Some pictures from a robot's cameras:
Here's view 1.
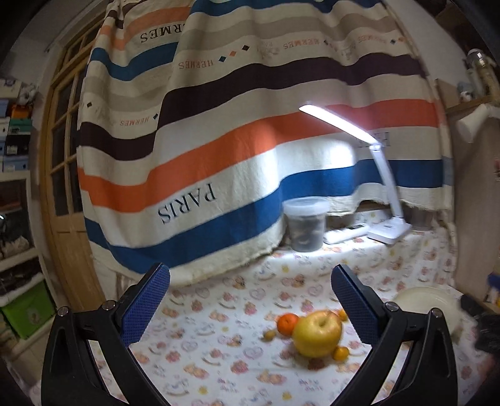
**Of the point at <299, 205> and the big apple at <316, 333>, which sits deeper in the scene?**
point at <299, 205>

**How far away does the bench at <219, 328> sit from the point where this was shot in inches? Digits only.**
14.3

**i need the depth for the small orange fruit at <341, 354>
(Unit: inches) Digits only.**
8.8

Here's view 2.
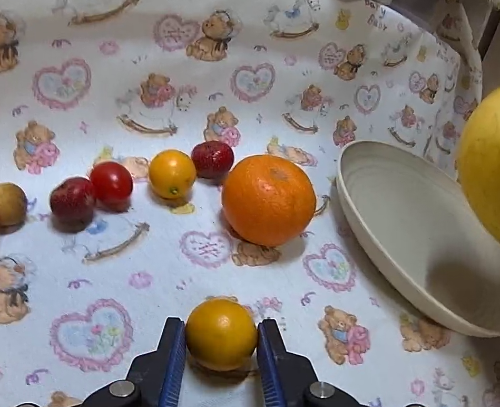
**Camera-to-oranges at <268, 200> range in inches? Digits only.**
6.2

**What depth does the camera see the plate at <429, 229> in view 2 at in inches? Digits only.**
9.4

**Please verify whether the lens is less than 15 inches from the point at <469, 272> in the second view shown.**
yes

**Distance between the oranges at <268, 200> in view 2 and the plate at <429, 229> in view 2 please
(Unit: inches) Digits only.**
6.4

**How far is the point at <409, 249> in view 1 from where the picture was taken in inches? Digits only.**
13.7

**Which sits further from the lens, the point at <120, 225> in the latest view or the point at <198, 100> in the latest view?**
point at <198, 100> in the latest view

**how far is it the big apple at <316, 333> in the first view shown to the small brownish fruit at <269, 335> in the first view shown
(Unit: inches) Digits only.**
4.2

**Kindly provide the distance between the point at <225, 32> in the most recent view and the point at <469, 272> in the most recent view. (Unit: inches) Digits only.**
10.1

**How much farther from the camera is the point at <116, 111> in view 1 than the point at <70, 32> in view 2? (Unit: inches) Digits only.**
9.2

